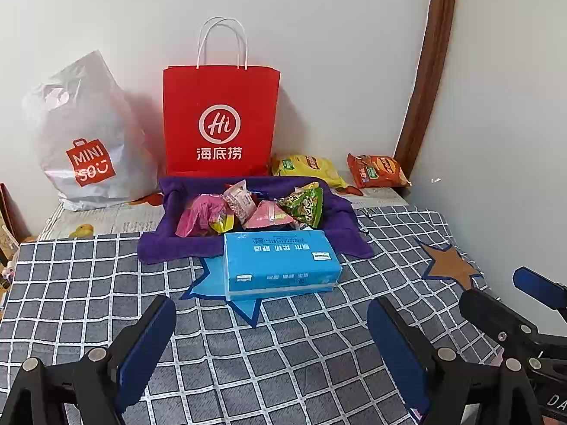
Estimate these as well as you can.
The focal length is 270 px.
From the point of view of a person staring straight into this camera, is the orange-red chip bag @ (380, 171) toward their left or right?
Answer: left
I want a half-size crop that includes the part of the purple cloth @ (162, 245). Which half do I discard, left or right?
Answer: right
The orange-red chip bag @ (380, 171) lands on which side, right or left, if the image is flipped side-to-side?
Answer: left
